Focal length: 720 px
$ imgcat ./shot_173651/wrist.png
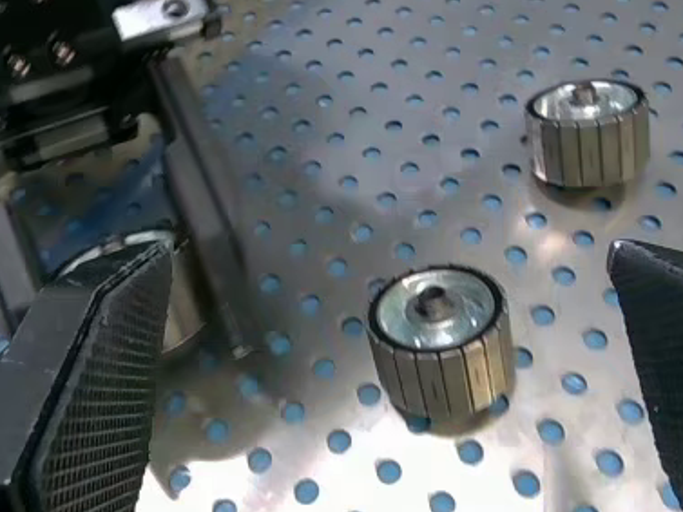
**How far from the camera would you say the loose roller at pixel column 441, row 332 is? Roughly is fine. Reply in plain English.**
190 mm or so.

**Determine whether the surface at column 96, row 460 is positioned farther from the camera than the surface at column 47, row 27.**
no

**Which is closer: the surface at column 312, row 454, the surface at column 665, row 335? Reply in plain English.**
Should be the surface at column 665, row 335.

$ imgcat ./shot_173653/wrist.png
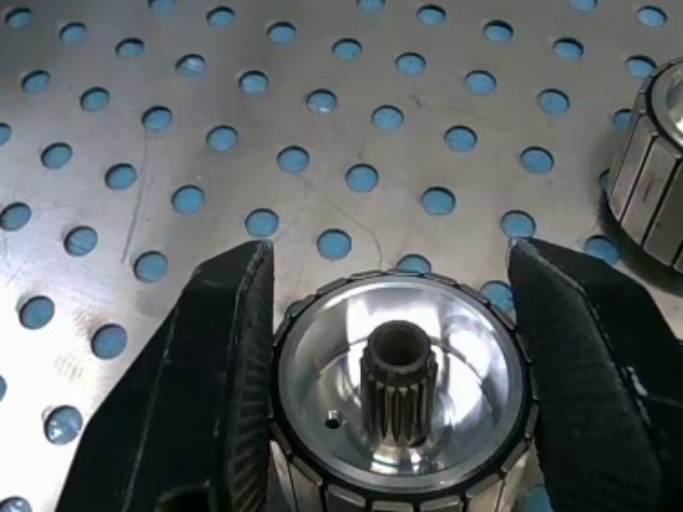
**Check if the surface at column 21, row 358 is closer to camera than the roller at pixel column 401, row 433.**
no

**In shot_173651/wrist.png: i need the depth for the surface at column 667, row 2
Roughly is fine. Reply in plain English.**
It's about 303 mm away.

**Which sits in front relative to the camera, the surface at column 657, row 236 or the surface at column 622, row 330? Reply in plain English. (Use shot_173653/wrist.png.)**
Closer: the surface at column 622, row 330

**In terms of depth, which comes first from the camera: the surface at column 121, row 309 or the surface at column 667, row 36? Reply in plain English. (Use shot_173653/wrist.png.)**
Should be the surface at column 121, row 309.

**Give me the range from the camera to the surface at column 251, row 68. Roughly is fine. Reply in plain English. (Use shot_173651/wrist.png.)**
Around 305 mm.

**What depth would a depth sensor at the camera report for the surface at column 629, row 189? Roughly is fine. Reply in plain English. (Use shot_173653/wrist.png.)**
Roughly 134 mm from the viewpoint.

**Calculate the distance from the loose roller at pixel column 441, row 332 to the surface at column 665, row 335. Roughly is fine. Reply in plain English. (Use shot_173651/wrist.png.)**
Roughly 100 mm in a straight line.

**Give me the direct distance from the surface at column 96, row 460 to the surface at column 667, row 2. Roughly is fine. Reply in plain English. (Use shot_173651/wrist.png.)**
approx 312 mm

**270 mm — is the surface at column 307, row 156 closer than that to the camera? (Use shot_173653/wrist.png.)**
yes

